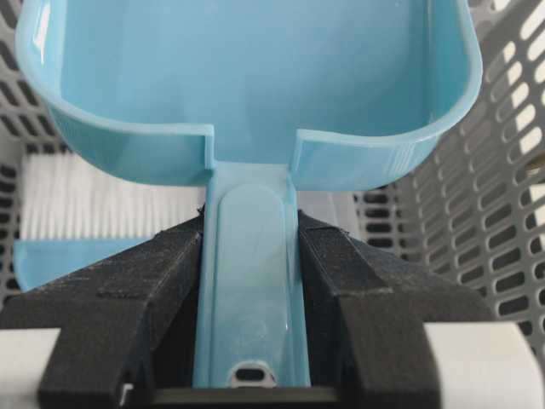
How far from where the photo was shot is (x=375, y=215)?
0.491 m

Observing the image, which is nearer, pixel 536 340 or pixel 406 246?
pixel 536 340

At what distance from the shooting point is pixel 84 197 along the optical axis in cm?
38.0

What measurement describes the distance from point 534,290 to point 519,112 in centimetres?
12.0

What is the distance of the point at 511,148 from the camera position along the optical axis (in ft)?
1.217

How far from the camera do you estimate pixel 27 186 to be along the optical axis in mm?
382

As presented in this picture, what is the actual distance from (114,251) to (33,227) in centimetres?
5.8

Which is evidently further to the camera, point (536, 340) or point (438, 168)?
point (438, 168)

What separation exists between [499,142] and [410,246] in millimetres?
128

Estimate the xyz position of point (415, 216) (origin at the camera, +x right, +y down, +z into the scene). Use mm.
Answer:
(134, 14, 472)

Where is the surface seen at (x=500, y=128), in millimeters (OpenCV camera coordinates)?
(169, -52, 384)

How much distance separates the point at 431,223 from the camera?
452mm

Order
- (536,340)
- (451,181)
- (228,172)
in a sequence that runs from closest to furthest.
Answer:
(228,172) < (536,340) < (451,181)

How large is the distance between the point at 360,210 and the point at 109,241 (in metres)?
0.225

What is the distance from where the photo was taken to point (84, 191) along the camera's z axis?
38.2 centimetres

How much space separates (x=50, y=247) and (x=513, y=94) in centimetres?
33.2

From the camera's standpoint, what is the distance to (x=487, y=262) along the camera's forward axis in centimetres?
37.9

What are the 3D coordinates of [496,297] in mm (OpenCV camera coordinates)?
(158, 65, 363)

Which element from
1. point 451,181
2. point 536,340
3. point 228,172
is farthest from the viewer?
point 451,181

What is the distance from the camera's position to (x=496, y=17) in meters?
0.373

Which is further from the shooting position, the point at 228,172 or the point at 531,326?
the point at 531,326

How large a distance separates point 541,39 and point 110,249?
316mm

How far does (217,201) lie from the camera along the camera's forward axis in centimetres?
14.3
